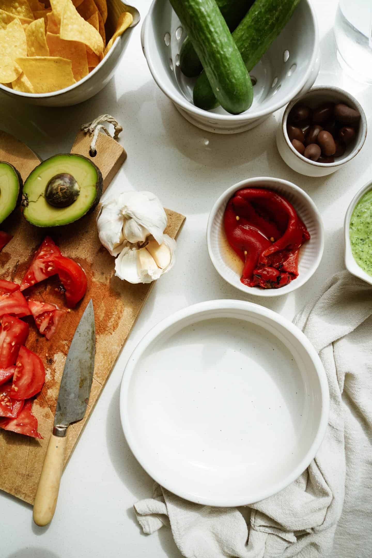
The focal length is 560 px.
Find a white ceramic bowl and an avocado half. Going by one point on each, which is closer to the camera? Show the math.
White ceramic bowl: pixel (223, 402), depth: about 57.8 cm
Avocado half: pixel (61, 190), depth: about 51.4 cm
Comparison: 51.4 < 57.8
Closer: avocado half
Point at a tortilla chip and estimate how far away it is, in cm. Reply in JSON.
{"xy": [47, 72], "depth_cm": 51.9}
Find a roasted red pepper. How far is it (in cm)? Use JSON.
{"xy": [265, 236], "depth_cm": 56.1}
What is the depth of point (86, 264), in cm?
57.0
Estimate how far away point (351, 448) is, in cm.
56.8
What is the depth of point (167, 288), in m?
0.588
